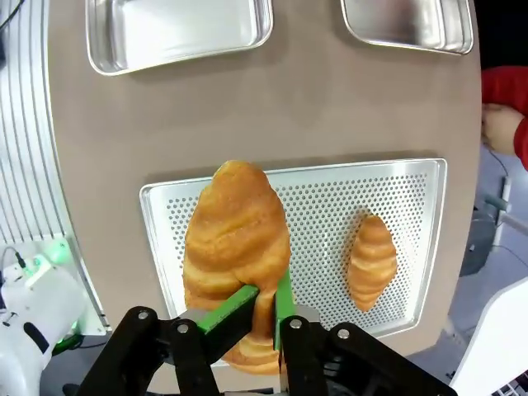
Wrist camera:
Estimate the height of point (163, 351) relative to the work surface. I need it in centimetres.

26.2 cm

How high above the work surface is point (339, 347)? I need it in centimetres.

27.6 cm

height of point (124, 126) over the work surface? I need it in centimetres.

0.0 cm

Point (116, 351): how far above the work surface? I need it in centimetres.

27.6 cm

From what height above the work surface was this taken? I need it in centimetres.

34.2 cm

